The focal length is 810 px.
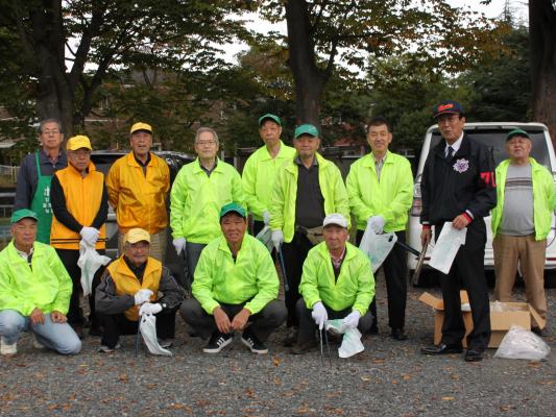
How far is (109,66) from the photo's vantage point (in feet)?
53.2

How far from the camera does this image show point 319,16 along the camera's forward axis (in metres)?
15.7

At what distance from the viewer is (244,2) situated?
48.0ft

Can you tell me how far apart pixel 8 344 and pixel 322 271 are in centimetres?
260

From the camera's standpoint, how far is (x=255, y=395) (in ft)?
17.2

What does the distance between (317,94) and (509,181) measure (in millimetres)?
8421

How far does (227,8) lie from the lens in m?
14.6

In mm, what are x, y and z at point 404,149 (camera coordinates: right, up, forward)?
(8102, 3784, 52039)

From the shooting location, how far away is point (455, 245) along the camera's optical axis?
6.23 m

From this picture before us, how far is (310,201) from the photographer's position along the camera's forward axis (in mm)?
6936

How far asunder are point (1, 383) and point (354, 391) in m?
2.44

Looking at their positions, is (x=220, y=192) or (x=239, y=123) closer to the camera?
(x=220, y=192)

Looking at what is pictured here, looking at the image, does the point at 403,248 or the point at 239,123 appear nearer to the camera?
the point at 403,248

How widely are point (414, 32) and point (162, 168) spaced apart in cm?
972

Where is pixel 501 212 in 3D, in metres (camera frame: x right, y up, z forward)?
(2.00, -0.03, 7.28)

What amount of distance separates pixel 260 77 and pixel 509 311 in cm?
1381

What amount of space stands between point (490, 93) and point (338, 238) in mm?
19819

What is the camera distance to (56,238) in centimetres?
712

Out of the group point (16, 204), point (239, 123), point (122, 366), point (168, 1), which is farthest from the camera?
point (239, 123)

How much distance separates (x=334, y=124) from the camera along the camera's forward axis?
4012cm

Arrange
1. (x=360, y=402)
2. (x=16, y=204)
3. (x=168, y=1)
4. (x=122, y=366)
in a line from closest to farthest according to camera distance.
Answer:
(x=360, y=402) → (x=122, y=366) → (x=16, y=204) → (x=168, y=1)

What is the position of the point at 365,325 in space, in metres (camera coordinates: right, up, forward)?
(0.71, -0.95, 6.58)

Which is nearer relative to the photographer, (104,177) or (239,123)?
(104,177)
